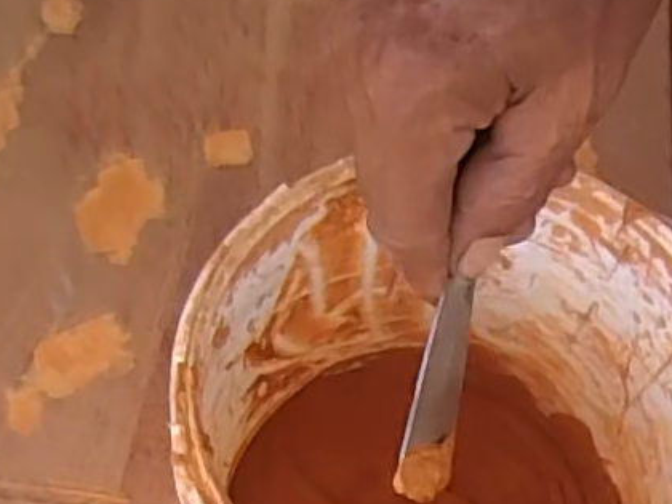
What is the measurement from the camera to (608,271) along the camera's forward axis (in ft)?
1.161

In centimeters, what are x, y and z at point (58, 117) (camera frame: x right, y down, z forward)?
(-16.5, -7.9, 59.1)

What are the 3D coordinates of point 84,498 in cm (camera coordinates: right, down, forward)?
(-11.9, 11.7, 45.6)

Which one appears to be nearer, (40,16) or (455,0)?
(455,0)

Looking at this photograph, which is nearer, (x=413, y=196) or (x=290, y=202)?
(x=413, y=196)

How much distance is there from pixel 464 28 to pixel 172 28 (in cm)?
43.2

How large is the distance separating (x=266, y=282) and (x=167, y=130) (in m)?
0.264

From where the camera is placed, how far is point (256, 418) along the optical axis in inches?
16.69

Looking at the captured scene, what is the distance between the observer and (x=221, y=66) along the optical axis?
612mm

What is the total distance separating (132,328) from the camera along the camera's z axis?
50.9cm

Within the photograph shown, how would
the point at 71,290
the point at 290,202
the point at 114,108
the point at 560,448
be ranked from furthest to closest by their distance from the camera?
the point at 114,108
the point at 71,290
the point at 560,448
the point at 290,202

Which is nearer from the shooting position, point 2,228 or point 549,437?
point 549,437

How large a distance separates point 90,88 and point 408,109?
0.407m

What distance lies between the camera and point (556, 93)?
246 mm

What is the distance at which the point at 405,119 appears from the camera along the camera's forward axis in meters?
0.238

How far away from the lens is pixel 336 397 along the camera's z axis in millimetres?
458

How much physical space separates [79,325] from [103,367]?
2.9 centimetres

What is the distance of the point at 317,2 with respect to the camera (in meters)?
0.646

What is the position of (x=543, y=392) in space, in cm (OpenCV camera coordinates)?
(9.8, 6.6, 44.5)

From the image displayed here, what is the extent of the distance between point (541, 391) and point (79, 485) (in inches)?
8.84

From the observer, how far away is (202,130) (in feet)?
1.928

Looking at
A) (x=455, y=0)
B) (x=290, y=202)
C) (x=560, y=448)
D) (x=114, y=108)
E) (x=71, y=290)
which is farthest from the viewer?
(x=114, y=108)

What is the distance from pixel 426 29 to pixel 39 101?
417mm
